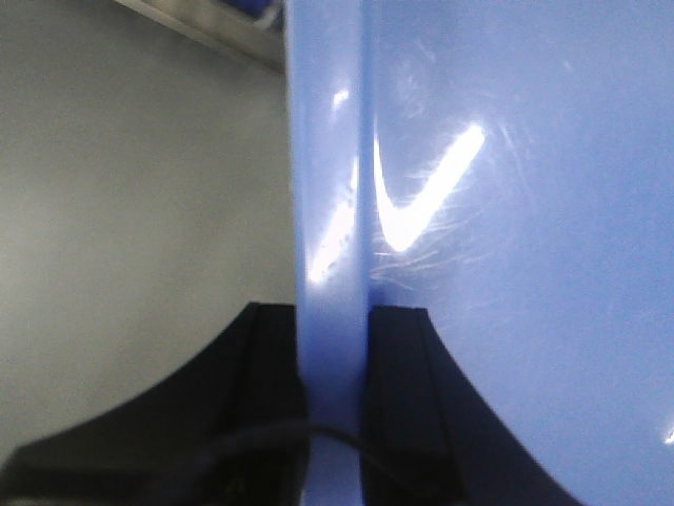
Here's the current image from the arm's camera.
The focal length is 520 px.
Q: Need the farther of point (382, 342) and the blue tray seen at (527, 212) from the camera.
A: The blue tray seen at (527, 212).
Q: What's the camera depth reading for point (499, 62) (mm)?
A: 145 mm.
Q: Could you figure out which of point (399, 428) and point (439, 135) is farther away?
A: Point (439, 135).
Q: How far does the blue tray seen at (527, 212) sit from point (439, 135) (mm)?
A: 36 mm.
